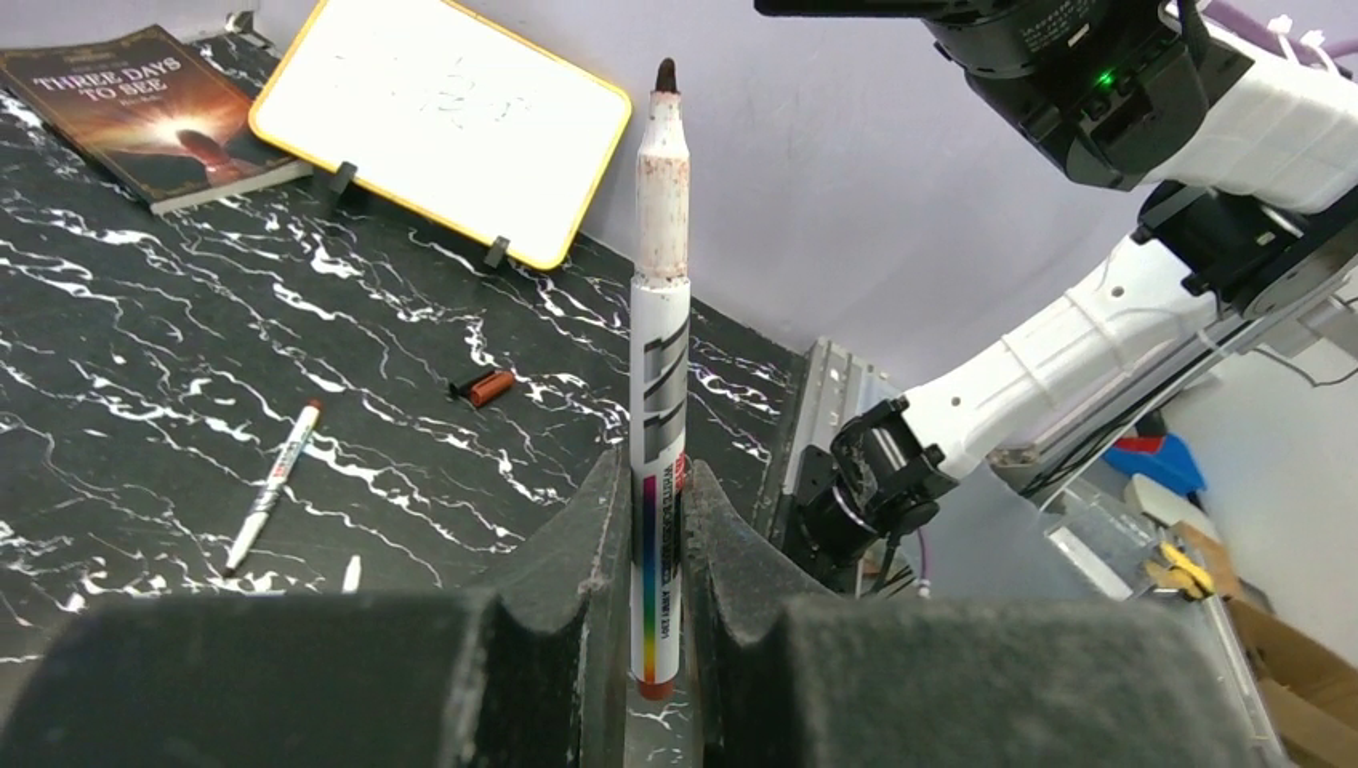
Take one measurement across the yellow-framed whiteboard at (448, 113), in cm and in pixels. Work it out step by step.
Real size ≈ 30.0 cm
Edges: (294, 41), (598, 184)
Size in the image = sqrt((598 - 294)^2 + (184 - 41)^2) = 336 px
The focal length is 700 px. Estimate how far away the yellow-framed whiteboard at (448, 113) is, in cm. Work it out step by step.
Depth = focal length * real size / size in the image = 700 * 30.0 / 336 = 62.5 cm
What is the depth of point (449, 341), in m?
0.571
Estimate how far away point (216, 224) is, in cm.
54.9
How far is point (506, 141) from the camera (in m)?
0.658
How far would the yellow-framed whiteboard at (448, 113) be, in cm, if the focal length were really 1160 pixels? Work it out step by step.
Depth = focal length * real size / size in the image = 1160 * 30.0 / 336 = 103.6 cm
